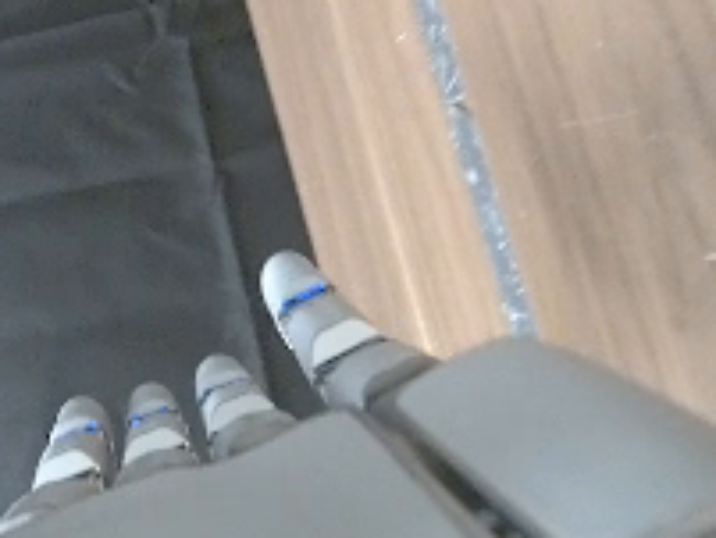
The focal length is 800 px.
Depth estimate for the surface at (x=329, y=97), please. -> 16.7 inches
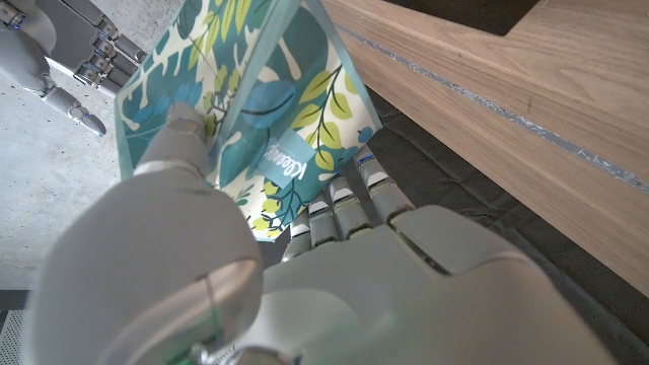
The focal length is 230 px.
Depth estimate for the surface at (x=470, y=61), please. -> 11.5 inches
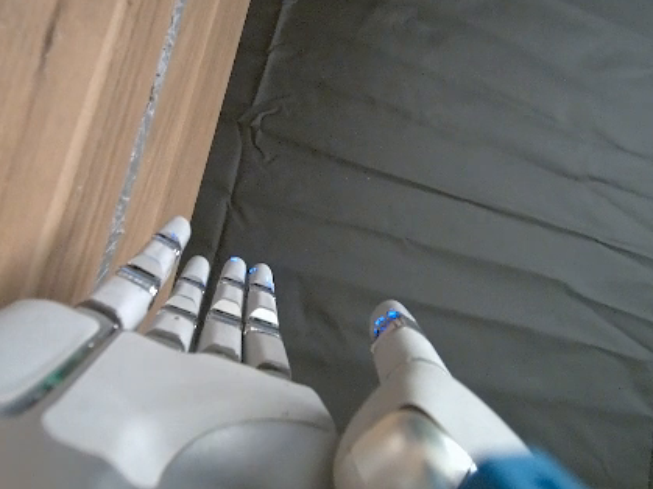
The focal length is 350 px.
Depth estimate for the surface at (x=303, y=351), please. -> 20.0 inches
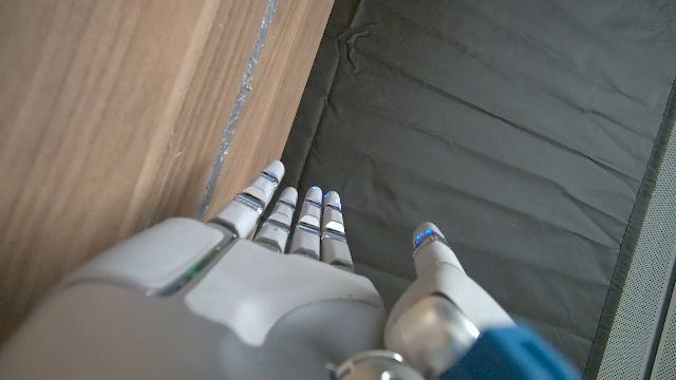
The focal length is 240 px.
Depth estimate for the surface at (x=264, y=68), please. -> 10.0 inches
